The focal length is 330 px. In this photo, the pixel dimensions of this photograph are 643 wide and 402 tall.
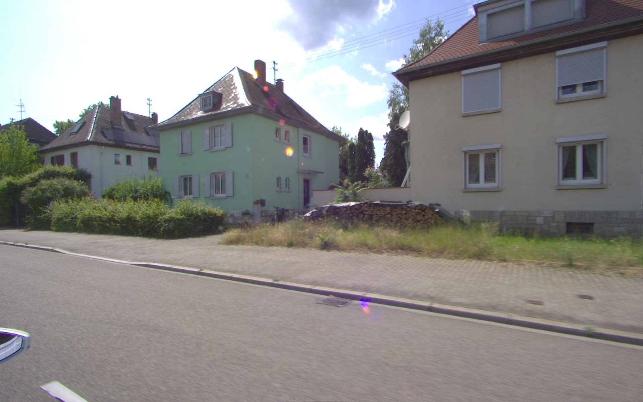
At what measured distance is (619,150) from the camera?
11.2 m

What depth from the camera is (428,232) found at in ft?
38.1

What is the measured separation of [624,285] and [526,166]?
301 inches

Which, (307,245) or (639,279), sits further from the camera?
(307,245)

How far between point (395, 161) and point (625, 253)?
20.5m

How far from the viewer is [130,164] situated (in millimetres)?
32100

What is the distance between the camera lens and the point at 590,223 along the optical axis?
11559 millimetres

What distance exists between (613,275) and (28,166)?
42649 mm

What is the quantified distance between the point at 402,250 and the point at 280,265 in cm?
364

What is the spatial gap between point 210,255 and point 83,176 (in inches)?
1008

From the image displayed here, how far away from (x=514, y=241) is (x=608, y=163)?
4618mm

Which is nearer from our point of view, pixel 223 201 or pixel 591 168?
pixel 591 168

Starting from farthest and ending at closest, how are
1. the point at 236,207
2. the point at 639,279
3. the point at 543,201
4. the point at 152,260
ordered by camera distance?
1. the point at 236,207
2. the point at 543,201
3. the point at 152,260
4. the point at 639,279

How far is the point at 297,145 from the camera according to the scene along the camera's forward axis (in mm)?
23807

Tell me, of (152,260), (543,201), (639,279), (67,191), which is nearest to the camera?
(639,279)

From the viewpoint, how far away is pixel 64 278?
7224mm

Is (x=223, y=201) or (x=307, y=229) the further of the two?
(x=223, y=201)

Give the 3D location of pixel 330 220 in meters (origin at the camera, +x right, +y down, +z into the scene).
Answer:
(0.36, 0.52, 13.82)

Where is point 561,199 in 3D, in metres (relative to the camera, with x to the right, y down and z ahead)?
(8.77, -0.28, 12.02)

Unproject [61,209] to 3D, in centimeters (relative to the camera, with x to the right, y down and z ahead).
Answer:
(-1608, 17, 2026)

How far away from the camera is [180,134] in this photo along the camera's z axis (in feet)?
76.2

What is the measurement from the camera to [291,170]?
913 inches

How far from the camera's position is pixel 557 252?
8.34 meters
